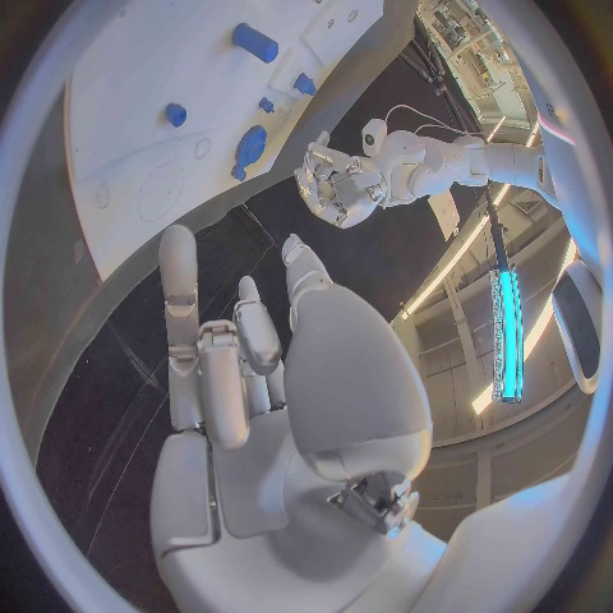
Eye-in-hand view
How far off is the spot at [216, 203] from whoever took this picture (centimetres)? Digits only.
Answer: 28.0
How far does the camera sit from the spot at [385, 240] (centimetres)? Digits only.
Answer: 95.2
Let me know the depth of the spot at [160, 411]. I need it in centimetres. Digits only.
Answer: 52.5
